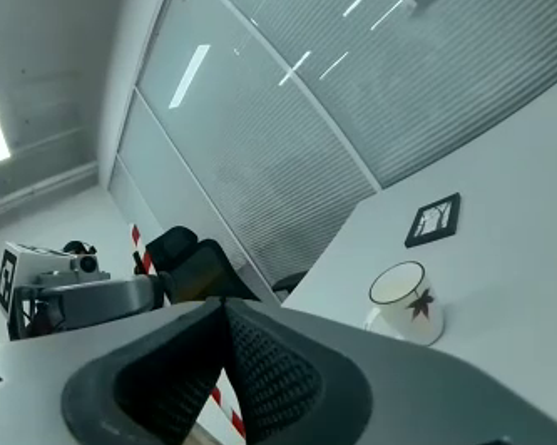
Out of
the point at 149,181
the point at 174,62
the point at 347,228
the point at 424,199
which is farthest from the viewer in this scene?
the point at 149,181

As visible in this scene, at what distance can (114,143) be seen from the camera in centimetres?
228.8

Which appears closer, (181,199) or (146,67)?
(146,67)

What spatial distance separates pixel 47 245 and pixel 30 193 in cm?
72.1

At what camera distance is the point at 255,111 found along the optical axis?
123.4cm

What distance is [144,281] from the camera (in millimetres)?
147

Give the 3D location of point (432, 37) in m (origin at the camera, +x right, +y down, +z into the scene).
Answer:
(0.573, -0.601, 0.702)

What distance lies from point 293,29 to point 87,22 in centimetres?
244.8

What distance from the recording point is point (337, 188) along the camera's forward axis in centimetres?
122.0

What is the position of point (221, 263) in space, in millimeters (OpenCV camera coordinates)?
(-289, 219, 1308)

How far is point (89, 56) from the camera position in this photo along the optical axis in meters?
1.822

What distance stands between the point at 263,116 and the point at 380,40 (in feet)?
2.149

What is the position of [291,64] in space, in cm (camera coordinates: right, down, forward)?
(8.6, -69.9, 100.8)

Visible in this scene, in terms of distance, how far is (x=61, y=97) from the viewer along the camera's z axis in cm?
215.9

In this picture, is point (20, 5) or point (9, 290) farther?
point (20, 5)

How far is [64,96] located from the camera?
218.0cm

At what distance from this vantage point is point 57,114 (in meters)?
2.311

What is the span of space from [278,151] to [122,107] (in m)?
1.669

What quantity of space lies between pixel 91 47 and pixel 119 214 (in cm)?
226.6

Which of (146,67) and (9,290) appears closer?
(9,290)

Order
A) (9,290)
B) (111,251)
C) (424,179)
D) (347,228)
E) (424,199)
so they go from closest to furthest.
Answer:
1. (9,290)
2. (424,199)
3. (424,179)
4. (347,228)
5. (111,251)

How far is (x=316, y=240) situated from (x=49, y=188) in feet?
10.988

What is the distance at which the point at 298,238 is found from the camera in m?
1.528
